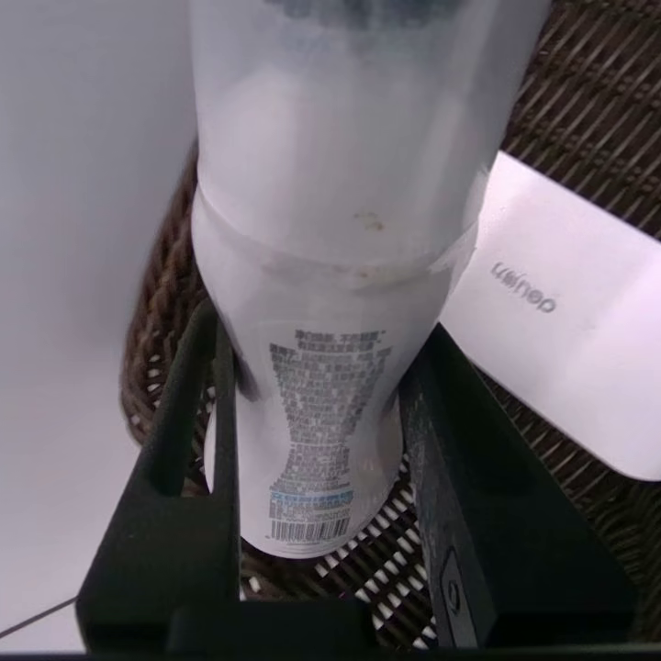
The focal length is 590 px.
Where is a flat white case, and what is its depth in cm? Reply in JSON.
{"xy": [611, 358], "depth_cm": 17.4}
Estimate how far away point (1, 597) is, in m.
0.333
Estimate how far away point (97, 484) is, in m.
0.307
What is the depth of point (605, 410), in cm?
17.7
